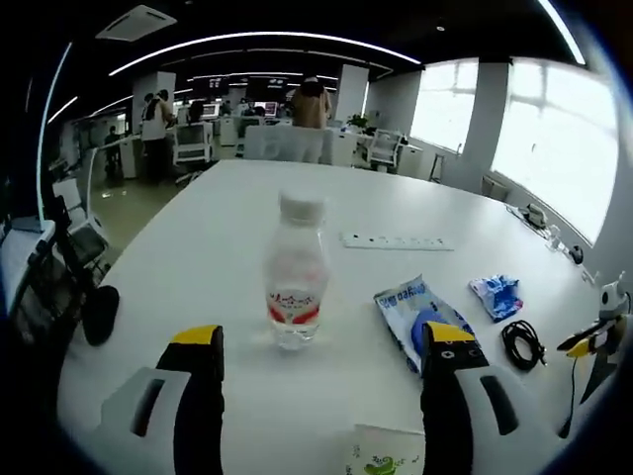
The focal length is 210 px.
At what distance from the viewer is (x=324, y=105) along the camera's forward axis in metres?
2.228

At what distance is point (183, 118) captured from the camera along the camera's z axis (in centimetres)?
207.1

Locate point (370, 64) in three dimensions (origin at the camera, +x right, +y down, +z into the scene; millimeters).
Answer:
(1209, -4341, 3914)

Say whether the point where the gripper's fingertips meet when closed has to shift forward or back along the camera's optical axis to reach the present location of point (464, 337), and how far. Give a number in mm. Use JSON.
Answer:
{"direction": "back", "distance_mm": 43}

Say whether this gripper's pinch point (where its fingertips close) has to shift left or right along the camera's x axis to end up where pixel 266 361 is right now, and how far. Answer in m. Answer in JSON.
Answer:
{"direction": "left", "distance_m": 0.059}

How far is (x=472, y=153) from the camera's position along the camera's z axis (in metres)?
2.260

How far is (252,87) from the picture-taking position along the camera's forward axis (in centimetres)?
245.1

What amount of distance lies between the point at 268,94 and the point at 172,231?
10.133 ft

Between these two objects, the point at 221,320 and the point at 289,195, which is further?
the point at 221,320

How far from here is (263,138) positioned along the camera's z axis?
2.934 feet

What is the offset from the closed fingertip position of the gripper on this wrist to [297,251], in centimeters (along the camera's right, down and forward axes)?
(-1.5, -3.9, 1.6)

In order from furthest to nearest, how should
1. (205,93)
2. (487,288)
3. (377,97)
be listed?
1. (377,97)
2. (205,93)
3. (487,288)

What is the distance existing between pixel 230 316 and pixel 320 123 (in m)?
2.566

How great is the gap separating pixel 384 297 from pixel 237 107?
3.441 m

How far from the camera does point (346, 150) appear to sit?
293.0 centimetres

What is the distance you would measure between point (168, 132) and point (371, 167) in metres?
3.093

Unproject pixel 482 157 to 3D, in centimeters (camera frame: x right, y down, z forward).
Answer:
(217.0, -105.4, 209.1)

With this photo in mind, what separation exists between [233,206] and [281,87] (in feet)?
9.892

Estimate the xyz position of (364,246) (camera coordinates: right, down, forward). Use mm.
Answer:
(80, 22, 399)

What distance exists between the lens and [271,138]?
0.902 meters

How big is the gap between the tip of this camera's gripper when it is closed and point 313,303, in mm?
36

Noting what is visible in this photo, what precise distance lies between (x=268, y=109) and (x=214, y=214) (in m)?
2.957

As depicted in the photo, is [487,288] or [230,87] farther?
[230,87]

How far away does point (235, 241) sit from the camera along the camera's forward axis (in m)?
0.360

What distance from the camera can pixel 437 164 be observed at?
9.053ft

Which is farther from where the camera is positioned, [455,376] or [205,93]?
[205,93]

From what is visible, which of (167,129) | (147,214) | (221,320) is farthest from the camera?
(167,129)
